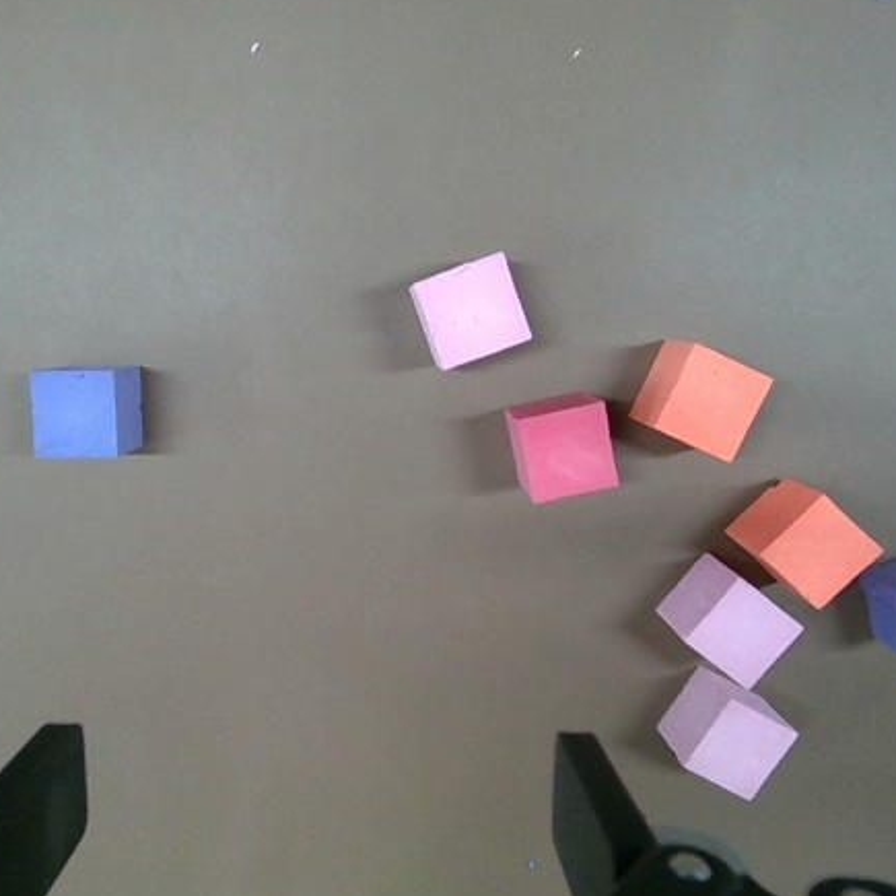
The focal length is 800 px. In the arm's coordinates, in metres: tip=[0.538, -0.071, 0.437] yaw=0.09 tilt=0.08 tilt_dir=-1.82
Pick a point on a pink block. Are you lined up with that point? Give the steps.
Pink block: pixel (472, 318)
Where the gripper would land: (372, 461)
Error right in the picture: about 0.068 m
Error up in the picture: about 0.102 m
Picture right, in the arm's axes = (cos(yaw), sin(yaw)) = (cos(0.09), sin(0.09)) = (0.996, 0.090)
Picture up, in the arm's axes = (-sin(yaw), cos(yaw)) = (-0.090, 0.996)
Move = error right * picture right + error up * picture up = 0.068 * (0.996, 0.090) + 0.102 * (-0.090, 0.996) = (0.059, 0.108) m
Target = tip + move = (0.538, -0.071) + (0.059, 0.108) = (0.597, 0.037) m
Distance to move = sqrt(0.059^2 + 0.108^2) = 0.123 m
Lined up (within 0.02 m)? 0.123 >= 0.02, so no
